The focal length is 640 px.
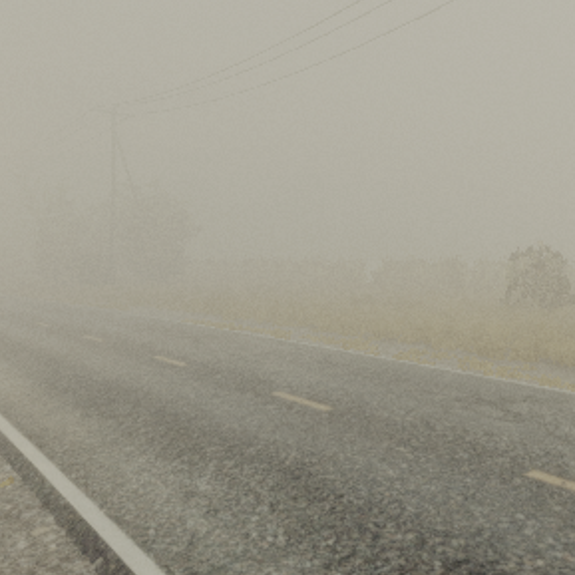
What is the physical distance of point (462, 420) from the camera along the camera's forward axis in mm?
8355

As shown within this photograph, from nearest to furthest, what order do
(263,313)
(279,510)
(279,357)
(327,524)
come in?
(327,524)
(279,510)
(279,357)
(263,313)

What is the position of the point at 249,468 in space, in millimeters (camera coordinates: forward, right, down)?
(7282, -387, 2048)

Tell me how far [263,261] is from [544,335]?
100ft

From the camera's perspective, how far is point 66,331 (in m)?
20.1

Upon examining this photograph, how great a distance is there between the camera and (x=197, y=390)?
11140 millimetres

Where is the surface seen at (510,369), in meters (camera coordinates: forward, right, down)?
(12.37, 4.51, 1.67)

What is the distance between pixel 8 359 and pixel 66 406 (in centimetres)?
586

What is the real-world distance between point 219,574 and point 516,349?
32.8 ft

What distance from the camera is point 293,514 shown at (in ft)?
19.7

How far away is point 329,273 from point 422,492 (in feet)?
98.3

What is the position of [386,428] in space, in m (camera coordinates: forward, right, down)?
(8.21, 1.33, 1.85)

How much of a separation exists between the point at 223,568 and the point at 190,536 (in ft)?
2.35

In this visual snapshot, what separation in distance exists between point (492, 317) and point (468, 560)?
14736mm

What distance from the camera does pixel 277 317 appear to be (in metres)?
21.9

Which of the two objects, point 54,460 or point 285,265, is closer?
point 54,460

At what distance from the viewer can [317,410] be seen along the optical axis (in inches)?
367

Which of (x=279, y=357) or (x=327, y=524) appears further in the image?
(x=279, y=357)

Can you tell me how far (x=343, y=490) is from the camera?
6.40m

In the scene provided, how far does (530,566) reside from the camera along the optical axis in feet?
15.3

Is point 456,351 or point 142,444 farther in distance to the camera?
point 456,351

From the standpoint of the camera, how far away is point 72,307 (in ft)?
95.3

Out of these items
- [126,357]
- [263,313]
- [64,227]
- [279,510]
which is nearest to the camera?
[279,510]
